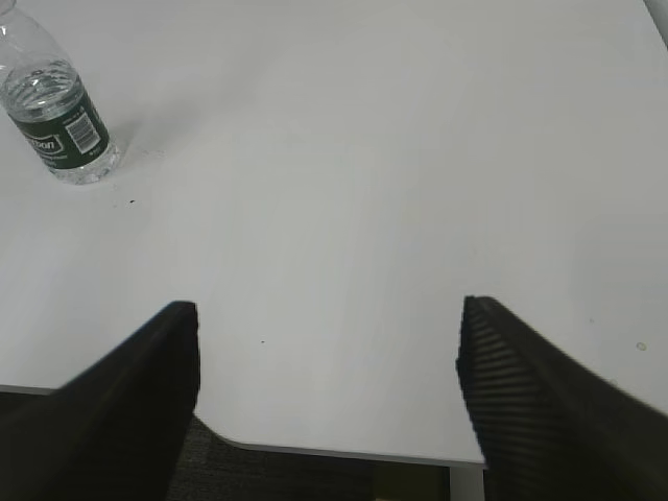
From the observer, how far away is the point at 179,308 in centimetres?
11.1

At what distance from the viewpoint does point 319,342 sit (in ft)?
1.201

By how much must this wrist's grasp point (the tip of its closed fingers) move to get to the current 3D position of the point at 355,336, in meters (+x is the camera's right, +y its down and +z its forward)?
(0.015, 0.050, 0.247)

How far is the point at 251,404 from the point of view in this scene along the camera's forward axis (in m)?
0.342

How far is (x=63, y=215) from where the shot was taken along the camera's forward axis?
1.434 feet

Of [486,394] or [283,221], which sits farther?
[283,221]

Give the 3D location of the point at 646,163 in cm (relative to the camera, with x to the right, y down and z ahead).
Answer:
(27.5, -6.1, 45.8)

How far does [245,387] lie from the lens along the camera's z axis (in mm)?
349

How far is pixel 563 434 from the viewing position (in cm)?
7.4

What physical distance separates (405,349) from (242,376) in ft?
0.377

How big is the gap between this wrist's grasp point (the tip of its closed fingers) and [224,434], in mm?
245

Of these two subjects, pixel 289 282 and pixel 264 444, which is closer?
pixel 264 444

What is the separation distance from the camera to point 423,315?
37.7 centimetres

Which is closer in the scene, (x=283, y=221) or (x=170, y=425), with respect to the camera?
(x=170, y=425)

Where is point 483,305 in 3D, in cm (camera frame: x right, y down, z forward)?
(3.2, 1.6, 11.1)

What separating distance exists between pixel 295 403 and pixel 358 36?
410 mm

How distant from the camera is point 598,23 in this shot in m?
0.578

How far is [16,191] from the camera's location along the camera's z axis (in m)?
0.453

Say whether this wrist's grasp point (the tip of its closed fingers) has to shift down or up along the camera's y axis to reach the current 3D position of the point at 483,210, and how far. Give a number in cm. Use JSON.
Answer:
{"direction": "up", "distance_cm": 4.3}

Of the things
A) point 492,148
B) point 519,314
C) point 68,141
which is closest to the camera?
point 519,314

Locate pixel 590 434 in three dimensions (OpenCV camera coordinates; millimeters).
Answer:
(33, 27, 68)

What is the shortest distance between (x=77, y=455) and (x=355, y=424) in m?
0.287

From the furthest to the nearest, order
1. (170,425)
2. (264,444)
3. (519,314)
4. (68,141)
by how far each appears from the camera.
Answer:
(68,141) > (519,314) > (264,444) > (170,425)

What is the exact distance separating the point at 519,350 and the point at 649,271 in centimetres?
36.7

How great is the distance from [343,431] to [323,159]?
24.0 cm

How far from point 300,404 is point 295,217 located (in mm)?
156

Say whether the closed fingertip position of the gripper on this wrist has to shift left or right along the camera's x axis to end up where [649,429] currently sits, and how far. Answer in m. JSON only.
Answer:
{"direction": "right", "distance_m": 0.043}
